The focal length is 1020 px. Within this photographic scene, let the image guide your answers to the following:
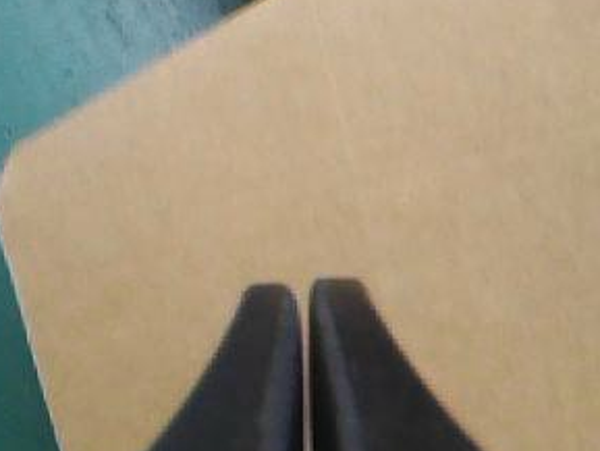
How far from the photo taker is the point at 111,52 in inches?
14.68

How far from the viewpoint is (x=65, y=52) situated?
0.372 metres

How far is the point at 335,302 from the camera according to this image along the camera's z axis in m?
0.112

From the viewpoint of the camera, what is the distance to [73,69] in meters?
0.371

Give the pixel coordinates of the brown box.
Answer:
(574, 161)

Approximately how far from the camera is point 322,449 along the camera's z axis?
101mm

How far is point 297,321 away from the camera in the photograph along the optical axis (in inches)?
4.28

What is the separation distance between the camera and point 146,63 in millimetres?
373
